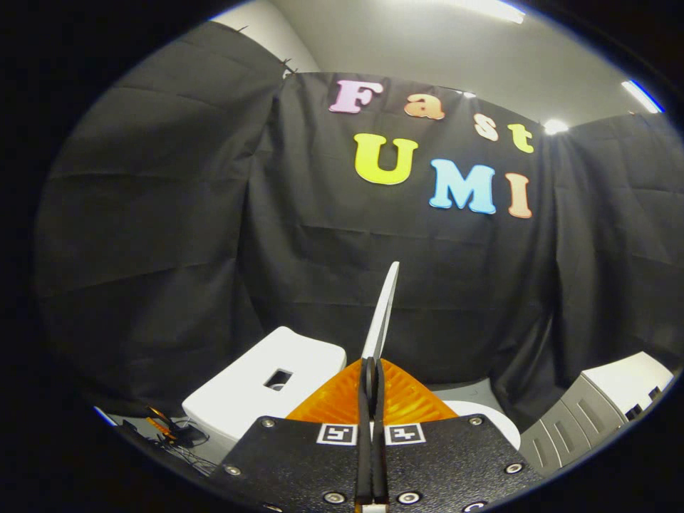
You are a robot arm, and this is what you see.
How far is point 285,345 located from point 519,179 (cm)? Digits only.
140.0
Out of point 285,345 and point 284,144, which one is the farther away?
point 284,144
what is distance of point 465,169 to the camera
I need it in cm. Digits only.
99.5
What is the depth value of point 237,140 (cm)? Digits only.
83.4
